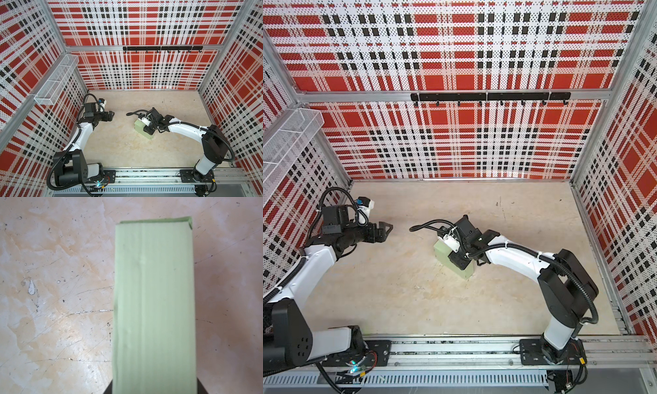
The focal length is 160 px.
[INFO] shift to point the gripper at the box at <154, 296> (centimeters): right 0.2, up 5.4
